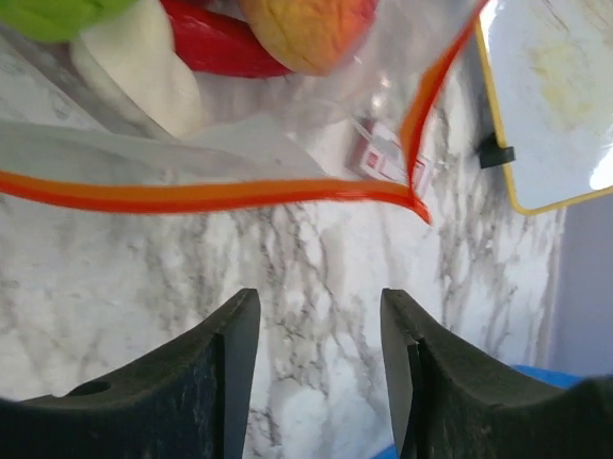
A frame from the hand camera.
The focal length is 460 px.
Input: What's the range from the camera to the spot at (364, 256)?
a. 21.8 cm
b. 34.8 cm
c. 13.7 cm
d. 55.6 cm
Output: b.
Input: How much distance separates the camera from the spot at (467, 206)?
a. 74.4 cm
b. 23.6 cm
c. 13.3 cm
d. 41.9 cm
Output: d.
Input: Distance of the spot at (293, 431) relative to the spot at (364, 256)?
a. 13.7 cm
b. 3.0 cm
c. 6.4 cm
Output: a.
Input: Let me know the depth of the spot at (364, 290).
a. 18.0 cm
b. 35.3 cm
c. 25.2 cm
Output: b.
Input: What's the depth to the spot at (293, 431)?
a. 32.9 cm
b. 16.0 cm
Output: a.
